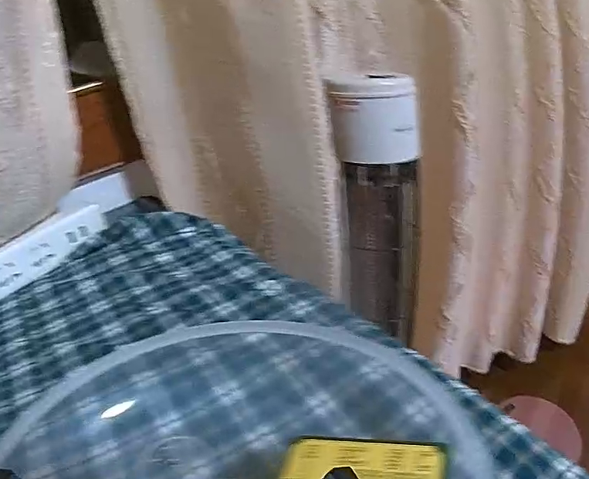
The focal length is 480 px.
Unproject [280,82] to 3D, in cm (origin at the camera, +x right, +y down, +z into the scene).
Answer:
(-0.7, -16.3, 47.6)

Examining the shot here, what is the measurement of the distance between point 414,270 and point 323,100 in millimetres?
319

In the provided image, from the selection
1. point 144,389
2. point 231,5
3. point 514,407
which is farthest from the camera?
point 514,407

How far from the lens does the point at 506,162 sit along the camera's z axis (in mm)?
936

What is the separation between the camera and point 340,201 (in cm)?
55.7

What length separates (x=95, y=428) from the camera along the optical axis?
224 mm

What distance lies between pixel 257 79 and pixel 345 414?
1.198ft

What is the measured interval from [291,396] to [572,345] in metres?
1.408

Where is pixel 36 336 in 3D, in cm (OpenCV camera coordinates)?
(-20.0, 7.1, 32.6)

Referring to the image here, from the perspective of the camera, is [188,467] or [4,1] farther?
[4,1]

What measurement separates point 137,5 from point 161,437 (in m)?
0.466

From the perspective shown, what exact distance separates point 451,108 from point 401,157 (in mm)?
235

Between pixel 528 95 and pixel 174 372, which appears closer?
pixel 174 372

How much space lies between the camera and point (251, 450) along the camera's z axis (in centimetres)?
21.6

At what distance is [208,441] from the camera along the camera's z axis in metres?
0.222

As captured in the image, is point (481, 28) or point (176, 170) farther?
point (481, 28)

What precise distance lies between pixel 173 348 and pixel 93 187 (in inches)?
14.05

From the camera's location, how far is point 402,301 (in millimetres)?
716

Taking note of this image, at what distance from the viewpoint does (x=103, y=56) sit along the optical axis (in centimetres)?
51.6

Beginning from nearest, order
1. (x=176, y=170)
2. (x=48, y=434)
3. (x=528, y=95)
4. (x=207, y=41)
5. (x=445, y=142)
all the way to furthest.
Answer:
(x=48, y=434) → (x=207, y=41) → (x=176, y=170) → (x=445, y=142) → (x=528, y=95)

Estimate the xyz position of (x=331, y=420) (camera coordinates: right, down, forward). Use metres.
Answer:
(0.021, 0.090, 0.230)

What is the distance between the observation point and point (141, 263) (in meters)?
0.417

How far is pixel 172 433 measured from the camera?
0.229m
